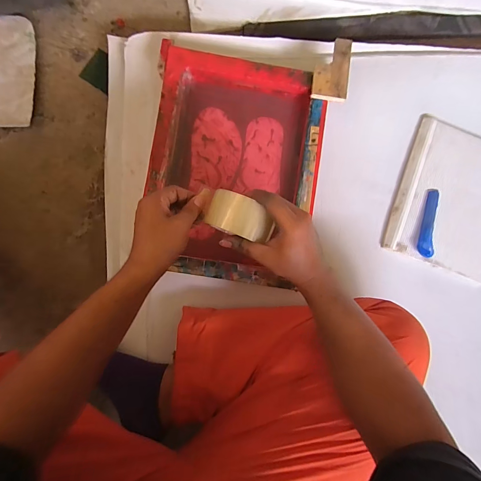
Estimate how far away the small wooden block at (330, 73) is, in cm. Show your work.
Edge pixels: (337, 38), (330, 100)
Real size ~ 11.8 cm
Apparent size = sqrt((337 - 330)**2 + (100 - 38)**2) = 62 px
Focal length ~ 310 px
Distance = focal length * real size / apparent size = 310 * 11.8 / 62 = 59.0 cm
